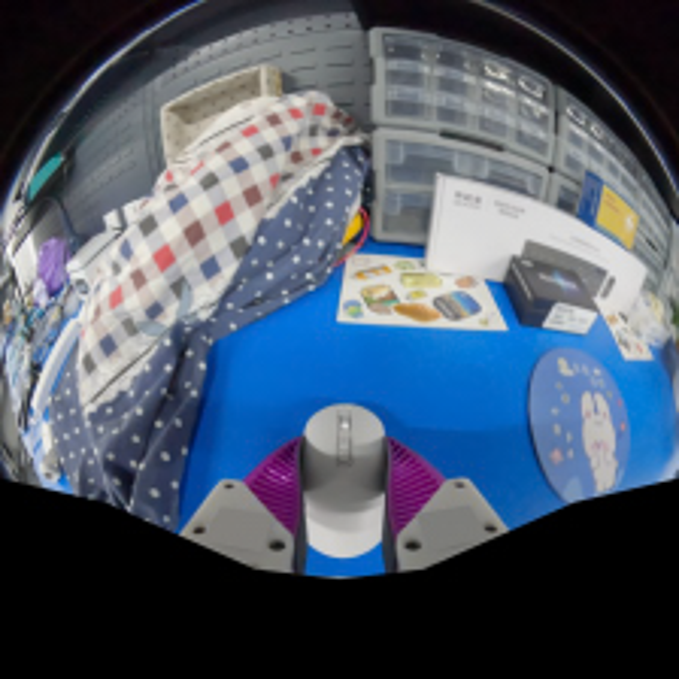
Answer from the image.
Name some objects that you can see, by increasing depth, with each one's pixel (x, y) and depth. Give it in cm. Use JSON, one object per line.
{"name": "navy polka dot cloth", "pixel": [131, 453], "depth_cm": 15.8}
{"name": "checkered cloth", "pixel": [204, 210], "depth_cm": 20.3}
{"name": "black small box", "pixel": [544, 295], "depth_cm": 24.7}
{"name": "white cardboard box", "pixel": [477, 228], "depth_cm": 29.2}
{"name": "clear plastic drawer organizer", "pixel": [407, 162], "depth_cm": 29.8}
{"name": "sticker sheet", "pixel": [377, 289], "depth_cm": 33.3}

